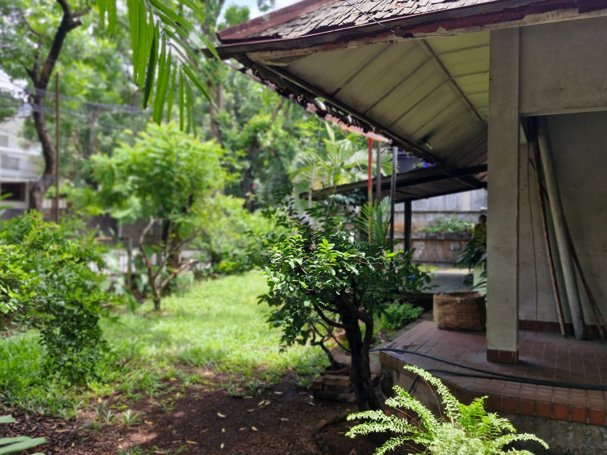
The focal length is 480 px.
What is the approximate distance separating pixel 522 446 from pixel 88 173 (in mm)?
21006

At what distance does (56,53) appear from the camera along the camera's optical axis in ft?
33.8

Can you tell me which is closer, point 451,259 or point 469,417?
point 469,417

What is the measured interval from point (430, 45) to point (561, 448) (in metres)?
3.44

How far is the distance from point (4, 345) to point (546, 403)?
18.2 ft

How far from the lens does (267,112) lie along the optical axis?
19.0 m

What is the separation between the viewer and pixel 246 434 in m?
4.15

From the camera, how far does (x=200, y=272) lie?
13.6 metres

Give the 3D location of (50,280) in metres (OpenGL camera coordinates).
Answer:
(-2.41, -0.50, -4.62)

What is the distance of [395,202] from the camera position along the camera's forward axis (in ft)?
33.4

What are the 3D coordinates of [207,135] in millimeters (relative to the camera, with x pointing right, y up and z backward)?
(-4104, 3950, -20719)

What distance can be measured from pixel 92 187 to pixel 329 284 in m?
19.4

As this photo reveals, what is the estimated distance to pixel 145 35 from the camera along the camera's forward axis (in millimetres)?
2130

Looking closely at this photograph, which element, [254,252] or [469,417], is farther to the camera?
[254,252]

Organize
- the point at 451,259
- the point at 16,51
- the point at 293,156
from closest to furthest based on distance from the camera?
the point at 16,51 < the point at 451,259 < the point at 293,156

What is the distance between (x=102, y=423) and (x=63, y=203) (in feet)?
55.1

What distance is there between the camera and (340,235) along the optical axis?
3.77m

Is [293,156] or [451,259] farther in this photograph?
[293,156]

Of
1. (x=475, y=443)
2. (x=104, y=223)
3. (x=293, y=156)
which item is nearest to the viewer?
(x=475, y=443)

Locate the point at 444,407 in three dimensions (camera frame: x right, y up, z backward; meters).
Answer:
(1.05, -1.35, -3.60)

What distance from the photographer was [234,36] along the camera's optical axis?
3975 millimetres

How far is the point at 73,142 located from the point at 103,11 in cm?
2227

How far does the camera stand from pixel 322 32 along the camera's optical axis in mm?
3489
